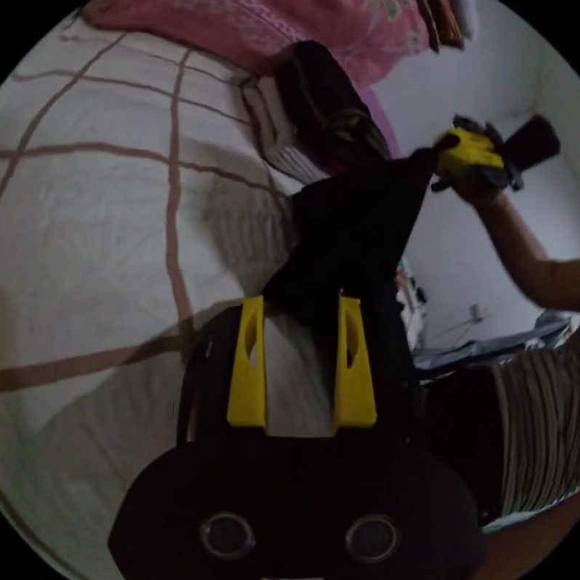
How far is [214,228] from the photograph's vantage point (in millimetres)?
233

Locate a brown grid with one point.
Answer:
[86,221]

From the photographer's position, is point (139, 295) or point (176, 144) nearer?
point (139, 295)

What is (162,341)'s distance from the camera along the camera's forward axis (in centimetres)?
14.8

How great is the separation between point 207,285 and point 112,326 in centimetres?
10.0

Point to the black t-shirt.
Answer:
[356, 228]

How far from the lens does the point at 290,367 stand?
254 mm

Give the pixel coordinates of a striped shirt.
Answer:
(561, 397)

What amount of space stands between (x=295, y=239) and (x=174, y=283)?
246 millimetres

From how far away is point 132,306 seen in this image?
136 millimetres

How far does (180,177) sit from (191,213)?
55 millimetres

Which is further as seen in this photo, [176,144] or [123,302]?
[176,144]

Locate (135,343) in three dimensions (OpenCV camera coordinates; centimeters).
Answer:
(-12.1, 4.0, 12.9)

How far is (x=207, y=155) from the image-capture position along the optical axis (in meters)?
0.260

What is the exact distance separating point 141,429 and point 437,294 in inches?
93.95

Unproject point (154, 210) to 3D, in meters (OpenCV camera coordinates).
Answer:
(-0.138, -0.083, 0.175)

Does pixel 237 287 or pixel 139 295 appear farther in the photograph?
pixel 237 287

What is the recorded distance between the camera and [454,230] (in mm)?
1562

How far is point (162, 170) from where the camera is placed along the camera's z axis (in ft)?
0.633

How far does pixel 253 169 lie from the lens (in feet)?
1.118
